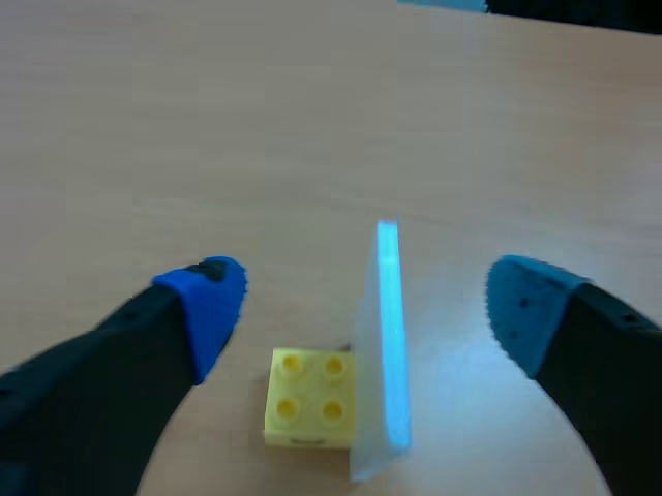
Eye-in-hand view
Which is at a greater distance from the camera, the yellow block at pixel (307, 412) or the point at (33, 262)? The point at (33, 262)
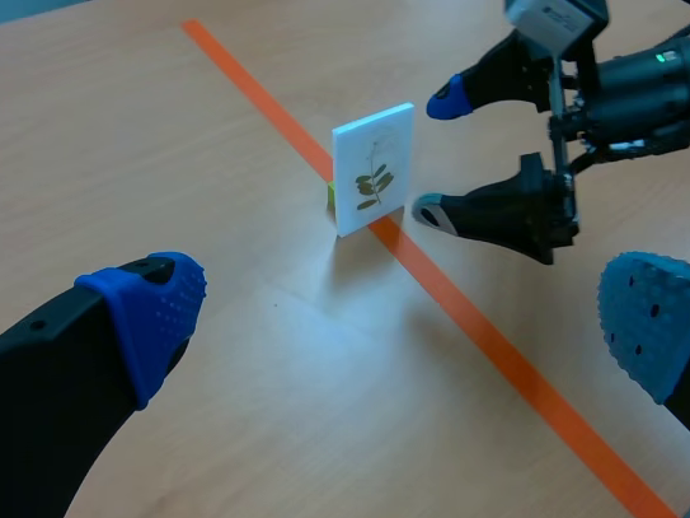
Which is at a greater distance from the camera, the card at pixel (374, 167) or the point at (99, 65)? The point at (99, 65)
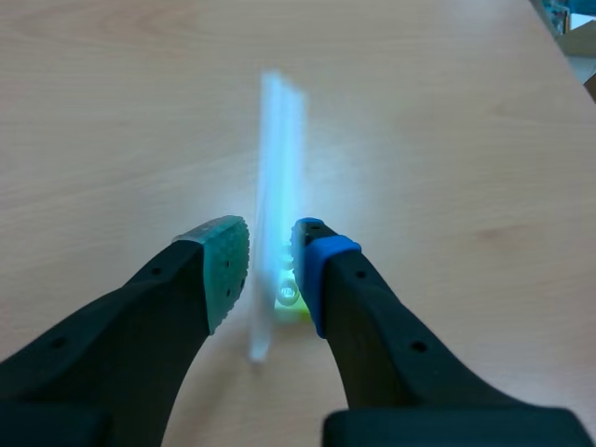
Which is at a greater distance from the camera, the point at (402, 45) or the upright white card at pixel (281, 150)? The point at (402, 45)
